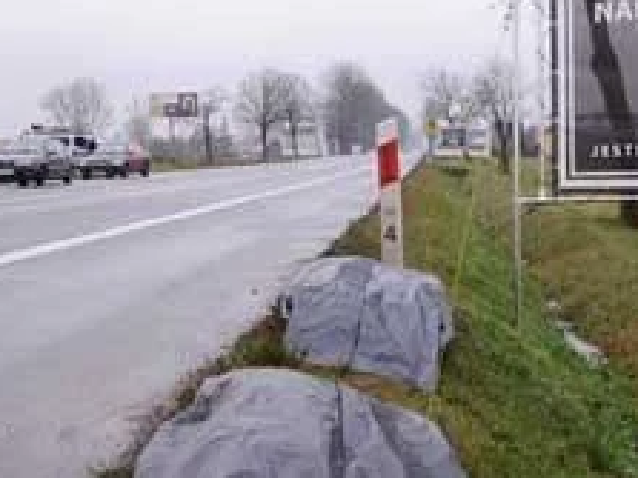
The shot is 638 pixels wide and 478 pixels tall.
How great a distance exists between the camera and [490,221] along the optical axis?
21.8m

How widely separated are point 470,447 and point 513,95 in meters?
4.00

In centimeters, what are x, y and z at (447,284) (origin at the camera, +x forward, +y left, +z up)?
(949, -102, -39)

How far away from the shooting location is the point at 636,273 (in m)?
12.4

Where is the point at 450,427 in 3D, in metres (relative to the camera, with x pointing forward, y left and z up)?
(4.73, -0.53, -0.78)

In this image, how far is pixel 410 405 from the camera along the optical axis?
191 inches

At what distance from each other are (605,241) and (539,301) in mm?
3754

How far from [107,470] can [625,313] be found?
7580 mm

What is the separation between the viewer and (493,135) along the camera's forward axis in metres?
72.1

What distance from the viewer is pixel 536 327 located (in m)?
9.69

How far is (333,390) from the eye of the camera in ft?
11.2

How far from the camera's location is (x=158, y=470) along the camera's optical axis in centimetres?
278

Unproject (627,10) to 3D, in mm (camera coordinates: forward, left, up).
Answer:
(8306, -2043, 1522)

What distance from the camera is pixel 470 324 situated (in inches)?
291

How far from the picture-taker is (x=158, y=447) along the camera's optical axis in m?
2.96

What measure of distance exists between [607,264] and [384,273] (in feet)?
24.6
